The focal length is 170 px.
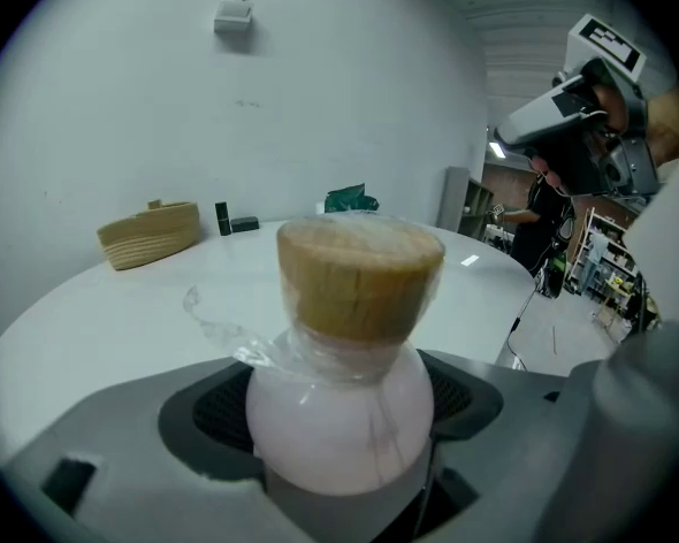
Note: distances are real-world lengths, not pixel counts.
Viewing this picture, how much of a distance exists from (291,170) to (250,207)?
156 millimetres

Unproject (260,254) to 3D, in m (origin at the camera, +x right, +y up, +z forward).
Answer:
(-0.130, 0.027, 0.271)

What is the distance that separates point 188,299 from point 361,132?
0.663 meters

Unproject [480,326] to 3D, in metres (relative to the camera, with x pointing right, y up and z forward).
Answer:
(0.144, -0.056, 0.146)

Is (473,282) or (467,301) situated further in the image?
(473,282)

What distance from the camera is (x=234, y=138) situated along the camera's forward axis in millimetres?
322

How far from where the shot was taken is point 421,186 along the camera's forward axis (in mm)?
797

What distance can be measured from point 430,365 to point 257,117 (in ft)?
1.851

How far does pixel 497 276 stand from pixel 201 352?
1.327ft

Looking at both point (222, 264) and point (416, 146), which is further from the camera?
point (416, 146)

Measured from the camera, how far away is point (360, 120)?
0.477 meters

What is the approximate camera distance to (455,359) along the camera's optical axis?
0.081 metres

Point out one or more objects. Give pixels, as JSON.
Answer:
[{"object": "small round pink bottle", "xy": [340, 407]}]

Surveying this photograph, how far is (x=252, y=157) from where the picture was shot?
36.8 cm

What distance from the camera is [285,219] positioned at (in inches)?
19.53

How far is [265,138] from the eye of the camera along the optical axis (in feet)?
1.192

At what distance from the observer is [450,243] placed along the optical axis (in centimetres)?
38.2

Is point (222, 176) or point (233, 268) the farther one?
point (222, 176)
